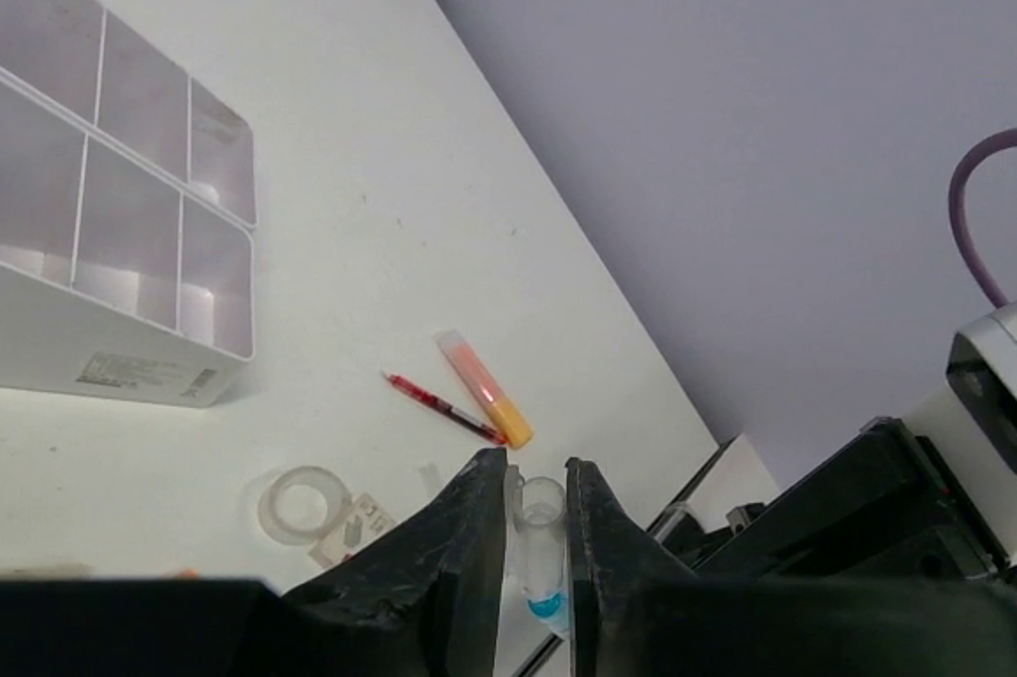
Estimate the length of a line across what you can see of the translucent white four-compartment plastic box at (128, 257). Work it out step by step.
True size ~ 21.3 cm
Edges: (128, 27), (128, 398)
Size in pixels = 398 - 27 = 371 px
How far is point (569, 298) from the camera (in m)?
0.760
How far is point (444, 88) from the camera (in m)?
0.771
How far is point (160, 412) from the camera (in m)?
0.420
